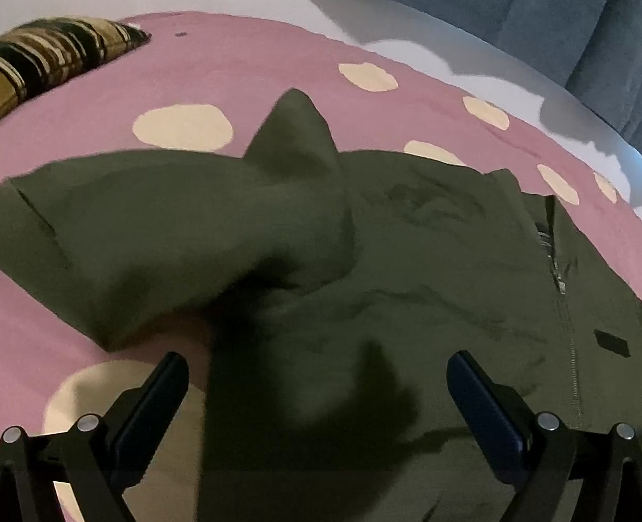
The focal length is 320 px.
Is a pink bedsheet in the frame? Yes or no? Yes
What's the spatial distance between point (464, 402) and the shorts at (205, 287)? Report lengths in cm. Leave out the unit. Shorts not visible
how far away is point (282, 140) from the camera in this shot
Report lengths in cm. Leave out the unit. 20.5
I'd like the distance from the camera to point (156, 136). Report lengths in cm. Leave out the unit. 25.6
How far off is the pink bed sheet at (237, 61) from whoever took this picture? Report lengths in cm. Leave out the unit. 39.8
